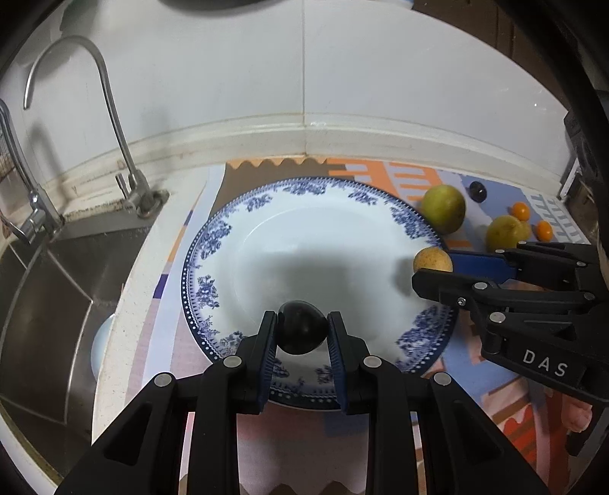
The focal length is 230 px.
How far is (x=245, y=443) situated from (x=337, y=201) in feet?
0.71

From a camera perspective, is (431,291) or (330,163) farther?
(330,163)

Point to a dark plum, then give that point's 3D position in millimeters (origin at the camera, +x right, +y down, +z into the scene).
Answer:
(301, 328), at (0, 33, 107)

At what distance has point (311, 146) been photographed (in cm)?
30.2

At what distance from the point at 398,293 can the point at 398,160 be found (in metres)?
0.25

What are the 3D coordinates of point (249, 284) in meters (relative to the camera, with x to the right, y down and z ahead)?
(-0.039, 0.019, 0.169)

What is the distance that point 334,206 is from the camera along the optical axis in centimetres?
22.5

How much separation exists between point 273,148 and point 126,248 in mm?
233

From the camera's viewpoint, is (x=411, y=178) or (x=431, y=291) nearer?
(x=431, y=291)

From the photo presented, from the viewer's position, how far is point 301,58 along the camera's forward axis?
0.21 metres

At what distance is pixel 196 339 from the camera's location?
0.421 feet

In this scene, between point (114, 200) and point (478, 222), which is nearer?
point (478, 222)

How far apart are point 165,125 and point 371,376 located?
379 millimetres

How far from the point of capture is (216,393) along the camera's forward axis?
0.197 ft

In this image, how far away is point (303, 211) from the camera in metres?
0.22

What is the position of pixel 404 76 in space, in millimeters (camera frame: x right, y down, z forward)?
(140, -250, 226)

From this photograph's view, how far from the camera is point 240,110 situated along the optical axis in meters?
0.27

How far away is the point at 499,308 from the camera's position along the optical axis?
0.232 feet
